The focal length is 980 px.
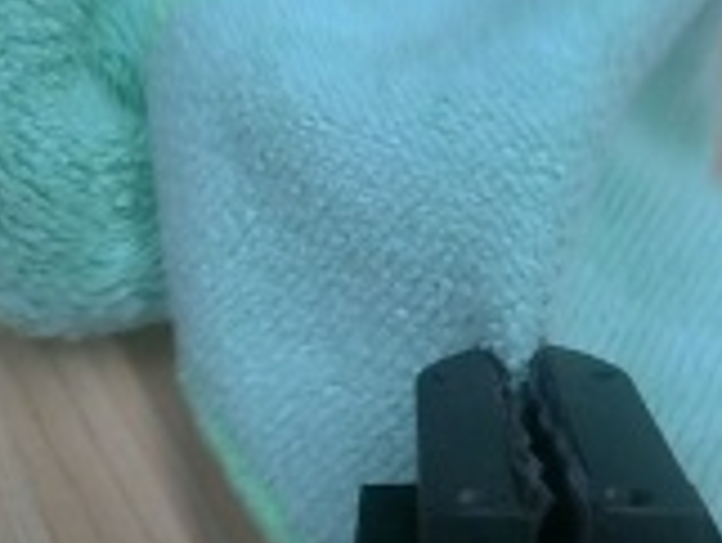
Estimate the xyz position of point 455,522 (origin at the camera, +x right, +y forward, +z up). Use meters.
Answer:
(0.007, 0.073, -0.019)

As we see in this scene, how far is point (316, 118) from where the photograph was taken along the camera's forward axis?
0.125 metres

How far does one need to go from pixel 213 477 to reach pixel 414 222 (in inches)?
2.67

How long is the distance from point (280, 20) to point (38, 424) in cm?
8.0

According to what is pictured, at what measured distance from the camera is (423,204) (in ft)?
0.377

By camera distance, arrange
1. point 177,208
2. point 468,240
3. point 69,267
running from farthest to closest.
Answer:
1. point 69,267
2. point 177,208
3. point 468,240

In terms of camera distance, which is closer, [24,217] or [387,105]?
[387,105]

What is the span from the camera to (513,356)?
10.5cm

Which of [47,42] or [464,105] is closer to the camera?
[464,105]

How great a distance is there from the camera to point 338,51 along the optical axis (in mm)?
133

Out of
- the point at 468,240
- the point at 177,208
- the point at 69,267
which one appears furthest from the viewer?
the point at 69,267

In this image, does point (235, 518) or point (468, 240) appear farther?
point (235, 518)

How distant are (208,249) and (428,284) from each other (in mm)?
33

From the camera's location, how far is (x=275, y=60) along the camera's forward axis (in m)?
0.132

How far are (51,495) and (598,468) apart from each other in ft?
0.362

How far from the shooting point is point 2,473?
0.163 meters

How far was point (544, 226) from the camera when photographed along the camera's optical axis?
0.362 ft

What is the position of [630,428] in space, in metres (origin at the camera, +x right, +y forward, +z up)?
(0.024, 0.083, -0.014)

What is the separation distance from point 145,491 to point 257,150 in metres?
0.064

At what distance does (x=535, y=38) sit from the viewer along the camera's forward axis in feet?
0.418

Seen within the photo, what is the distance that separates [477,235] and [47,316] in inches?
3.41

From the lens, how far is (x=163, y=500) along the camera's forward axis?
6.25 inches

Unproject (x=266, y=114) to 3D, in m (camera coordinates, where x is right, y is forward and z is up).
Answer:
(-0.012, 0.128, 0.020)
